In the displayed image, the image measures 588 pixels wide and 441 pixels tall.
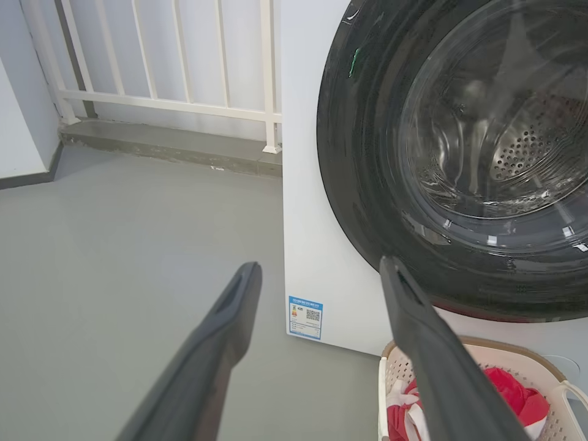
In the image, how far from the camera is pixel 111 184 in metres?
1.14

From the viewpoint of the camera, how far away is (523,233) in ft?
1.20

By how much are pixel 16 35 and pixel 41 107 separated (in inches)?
9.71

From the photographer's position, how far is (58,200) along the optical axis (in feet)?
3.42

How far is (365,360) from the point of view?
553 millimetres

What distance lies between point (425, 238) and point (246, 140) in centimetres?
101.9

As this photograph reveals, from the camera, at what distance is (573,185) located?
0.32 metres

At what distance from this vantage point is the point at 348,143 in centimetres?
32.8

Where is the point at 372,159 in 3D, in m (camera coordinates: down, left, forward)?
(-0.073, -0.094, 0.347)

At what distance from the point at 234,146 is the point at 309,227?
2.908ft

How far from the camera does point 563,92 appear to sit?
0.903ft

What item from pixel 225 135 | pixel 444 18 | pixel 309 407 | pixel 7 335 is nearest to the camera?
pixel 444 18

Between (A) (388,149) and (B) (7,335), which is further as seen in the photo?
(B) (7,335)

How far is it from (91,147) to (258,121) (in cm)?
76.2

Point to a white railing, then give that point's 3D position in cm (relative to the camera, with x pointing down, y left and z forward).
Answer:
(182, 103), at (-43.6, 41.2, 114.8)

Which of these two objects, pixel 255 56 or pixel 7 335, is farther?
pixel 255 56

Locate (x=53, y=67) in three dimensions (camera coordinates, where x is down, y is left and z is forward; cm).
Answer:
(-60.3, 94.6, 122.6)

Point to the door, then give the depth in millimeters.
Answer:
(367, 183), 353 millimeters

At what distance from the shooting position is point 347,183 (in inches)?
13.81
